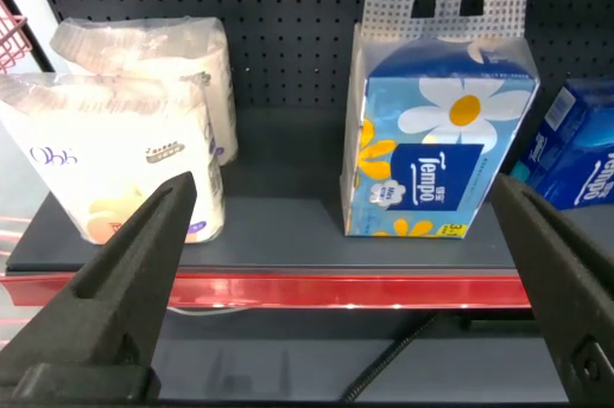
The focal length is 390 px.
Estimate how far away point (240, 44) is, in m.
0.515
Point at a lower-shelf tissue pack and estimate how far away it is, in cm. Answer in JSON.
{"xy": [112, 133], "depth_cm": 31.2}
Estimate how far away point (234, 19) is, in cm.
49.3
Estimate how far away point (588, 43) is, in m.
0.512
